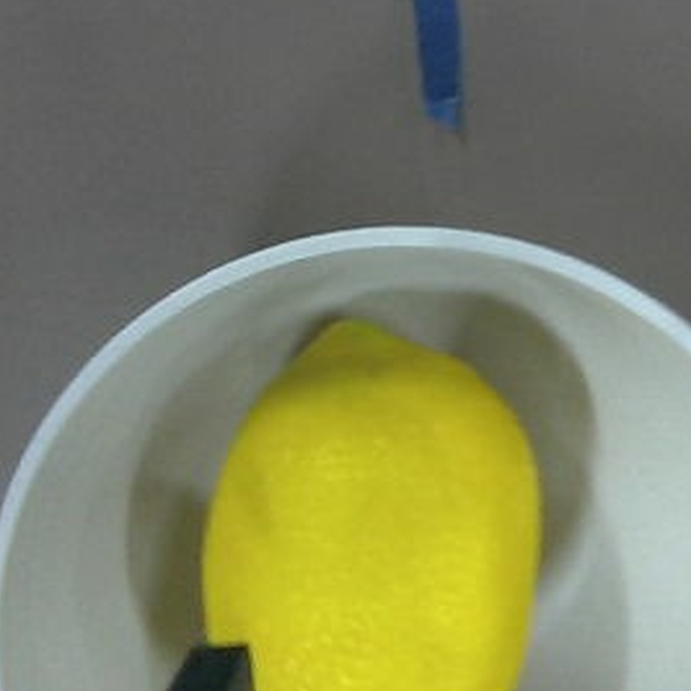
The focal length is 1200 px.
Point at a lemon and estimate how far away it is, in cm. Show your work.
Location: (371, 549)
Endpoints: (209, 526), (530, 606)
Apparent span = sqrt((530 - 209)^2 + (606 - 526)^2) = 331 px
Actual span: about 6.4 cm
Depth = focal length * actual span / apparent span = 1200 * 6.4 / 331 = 23.2 cm
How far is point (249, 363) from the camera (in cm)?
25.2
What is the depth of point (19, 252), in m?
0.28
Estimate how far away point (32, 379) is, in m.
0.28
